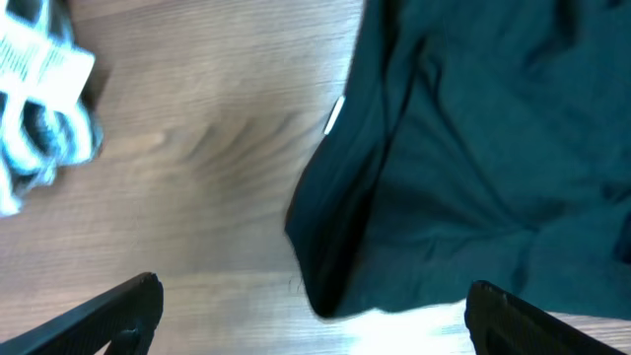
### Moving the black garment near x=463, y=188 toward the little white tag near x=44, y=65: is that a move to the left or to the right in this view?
left

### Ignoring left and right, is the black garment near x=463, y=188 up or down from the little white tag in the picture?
down

